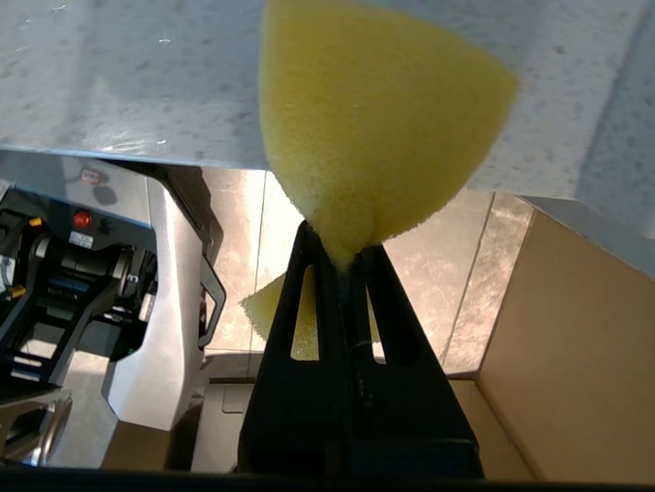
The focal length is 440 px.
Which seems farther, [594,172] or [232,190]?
[232,190]

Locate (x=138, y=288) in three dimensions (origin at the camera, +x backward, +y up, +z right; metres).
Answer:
(-0.960, -0.096, -0.428)

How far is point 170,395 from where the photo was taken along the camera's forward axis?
0.97 meters

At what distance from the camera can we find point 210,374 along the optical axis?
1.23m

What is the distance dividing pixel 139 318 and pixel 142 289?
0.240ft

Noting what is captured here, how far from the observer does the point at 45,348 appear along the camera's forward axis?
77.4 cm

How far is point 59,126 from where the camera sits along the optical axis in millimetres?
160

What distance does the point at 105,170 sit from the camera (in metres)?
0.75

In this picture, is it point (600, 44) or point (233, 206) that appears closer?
point (600, 44)

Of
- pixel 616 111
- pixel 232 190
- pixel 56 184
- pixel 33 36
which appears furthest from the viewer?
pixel 232 190

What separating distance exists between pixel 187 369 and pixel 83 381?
11.44 inches

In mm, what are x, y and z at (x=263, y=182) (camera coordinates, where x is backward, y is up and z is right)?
(-1052, 152, -156)

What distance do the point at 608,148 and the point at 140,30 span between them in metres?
0.19

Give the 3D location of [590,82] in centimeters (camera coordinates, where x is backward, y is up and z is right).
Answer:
(-17.7, 6.3, 10.1)

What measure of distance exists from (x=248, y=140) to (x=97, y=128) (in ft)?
0.19

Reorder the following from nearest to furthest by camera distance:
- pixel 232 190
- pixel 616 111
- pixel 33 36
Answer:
pixel 33 36
pixel 616 111
pixel 232 190

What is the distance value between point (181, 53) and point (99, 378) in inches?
42.47

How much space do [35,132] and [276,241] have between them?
3.153ft

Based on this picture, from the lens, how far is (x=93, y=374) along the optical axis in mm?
1022

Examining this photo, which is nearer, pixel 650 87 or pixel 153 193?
pixel 650 87

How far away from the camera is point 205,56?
0.519 feet

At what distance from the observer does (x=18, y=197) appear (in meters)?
0.77

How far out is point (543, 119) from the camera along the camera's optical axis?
0.18 m
